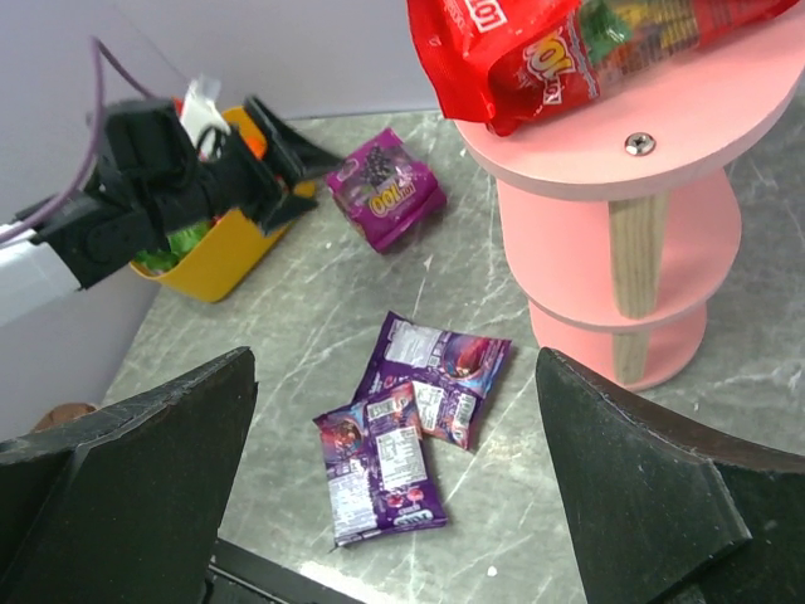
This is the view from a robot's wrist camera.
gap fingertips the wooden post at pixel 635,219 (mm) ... 178
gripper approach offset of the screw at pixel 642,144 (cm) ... 12
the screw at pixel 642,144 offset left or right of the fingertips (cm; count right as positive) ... +11
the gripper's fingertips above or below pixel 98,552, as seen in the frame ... above
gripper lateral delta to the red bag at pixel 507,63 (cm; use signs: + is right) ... +5
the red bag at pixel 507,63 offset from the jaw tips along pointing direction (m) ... 0.15
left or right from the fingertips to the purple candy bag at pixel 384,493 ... left
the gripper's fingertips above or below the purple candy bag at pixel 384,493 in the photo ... above
